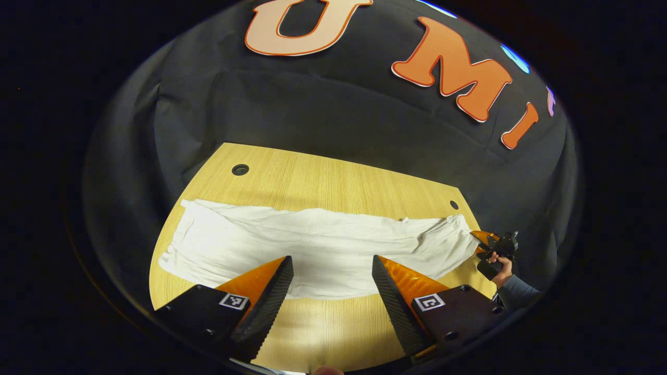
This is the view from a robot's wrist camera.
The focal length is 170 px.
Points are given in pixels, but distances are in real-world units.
Q: For the log: distance between the point at (254, 169) and the point at (305, 186)?
A: Around 18.6 centimeters.
Q: depth from camera for the point at (305, 186)
A: Around 49.5 centimeters.
Q: how far between the point at (356, 171) and the point at (321, 121)
A: Around 25.4 centimeters.
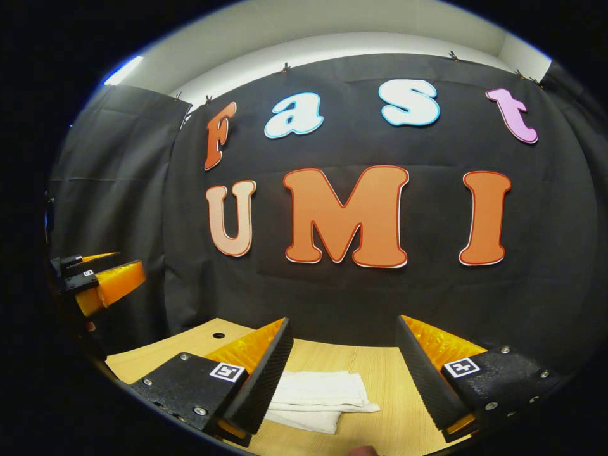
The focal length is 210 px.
Q: For the log: distance between the point at (468, 329) and the point at (329, 274)?
A: Around 46.5 centimeters.
Q: depth from camera for the point at (437, 141)
A: Around 40.2 centimeters.
Q: how far between the point at (283, 219) and the point at (225, 253)
A: Around 30.2 centimeters.
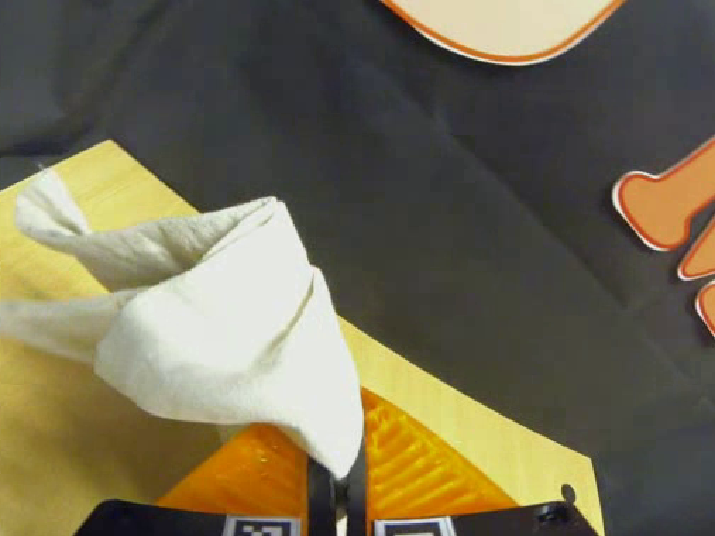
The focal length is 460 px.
Q: For the log: distance between the point at (429, 181) and the point at (230, 27)?
A: Around 30.8 centimeters.
Q: depth from camera for the point at (305, 51)
A: Around 42.4 centimeters.
Q: how far between the point at (468, 130) and the point at (305, 51)
A: Around 20.3 centimeters.
